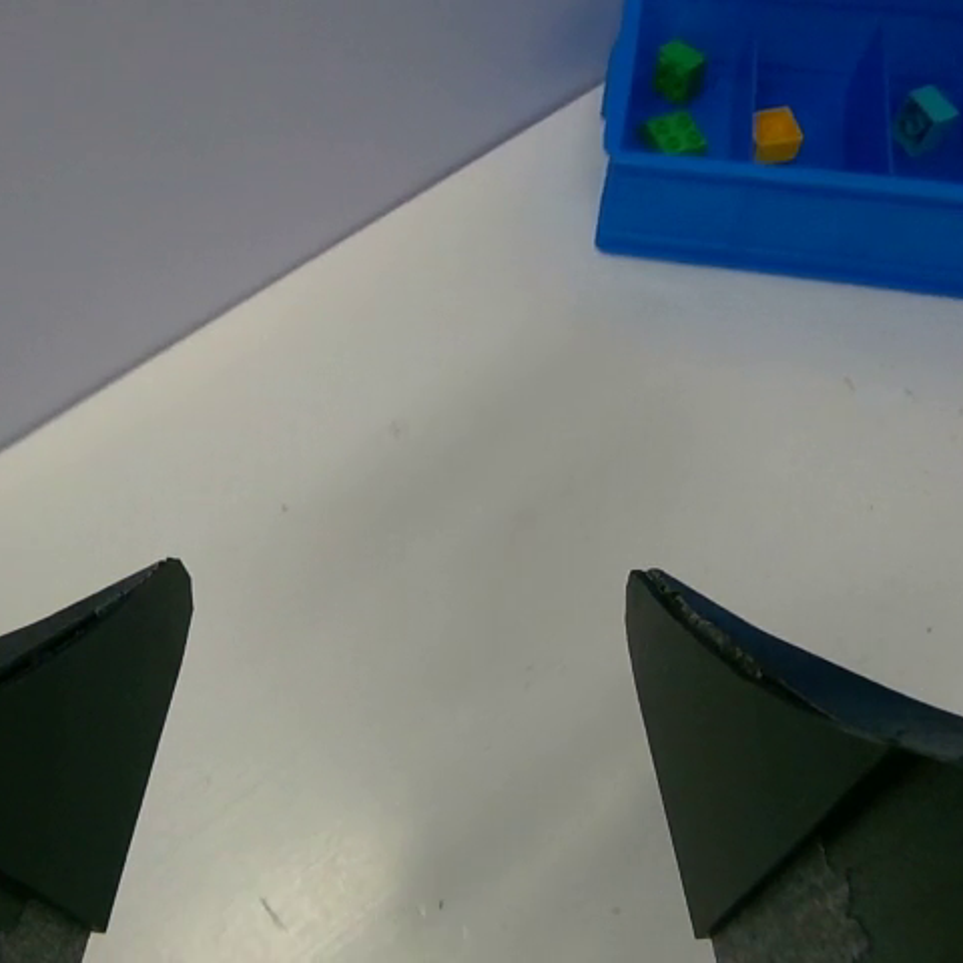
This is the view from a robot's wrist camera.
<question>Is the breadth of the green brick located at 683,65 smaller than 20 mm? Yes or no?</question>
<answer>no</answer>
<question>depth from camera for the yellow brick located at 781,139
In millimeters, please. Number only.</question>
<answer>532</answer>
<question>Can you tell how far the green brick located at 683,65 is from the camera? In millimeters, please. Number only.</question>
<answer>558</answer>
